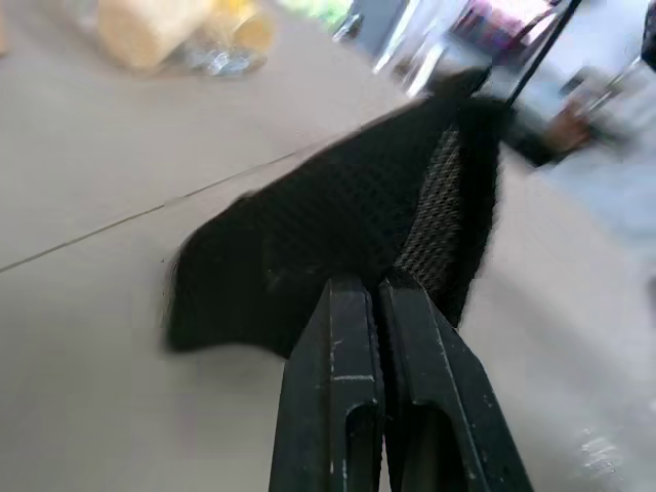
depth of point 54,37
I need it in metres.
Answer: 0.302 meters
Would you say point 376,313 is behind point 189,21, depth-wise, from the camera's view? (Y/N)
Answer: N
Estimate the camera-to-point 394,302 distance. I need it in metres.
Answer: 0.076 meters
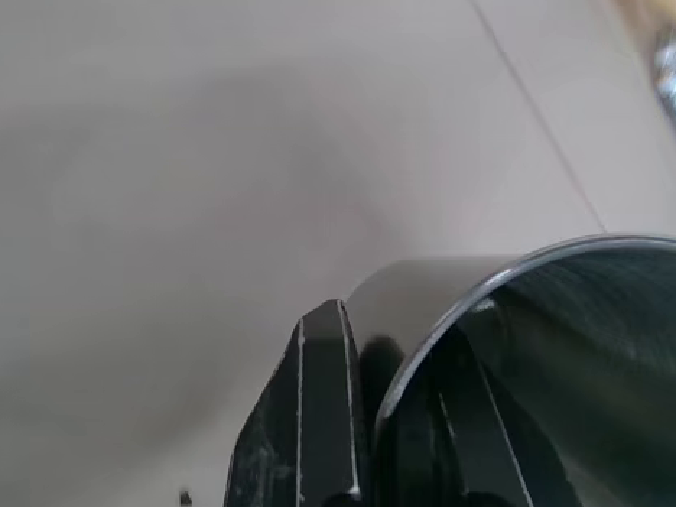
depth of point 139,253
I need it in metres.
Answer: 0.128 meters
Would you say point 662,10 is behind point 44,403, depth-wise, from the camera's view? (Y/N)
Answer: Y
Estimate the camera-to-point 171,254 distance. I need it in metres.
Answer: 0.132 meters
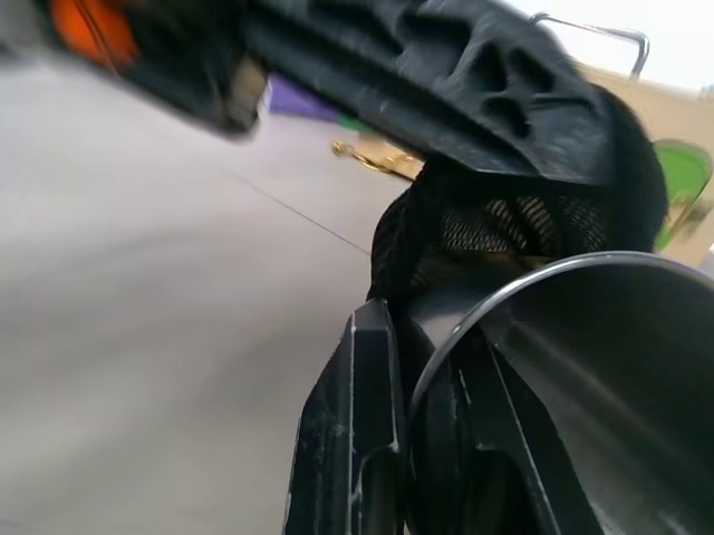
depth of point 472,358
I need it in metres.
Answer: 0.067 meters
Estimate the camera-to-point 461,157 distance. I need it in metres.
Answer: 0.070 meters
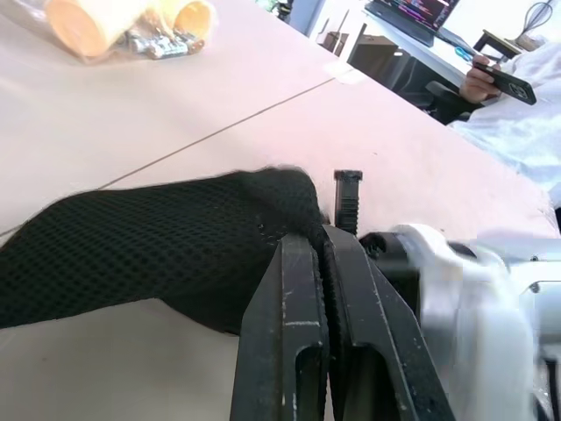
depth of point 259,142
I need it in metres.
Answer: 0.319 meters
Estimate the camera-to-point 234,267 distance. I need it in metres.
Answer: 0.095 meters
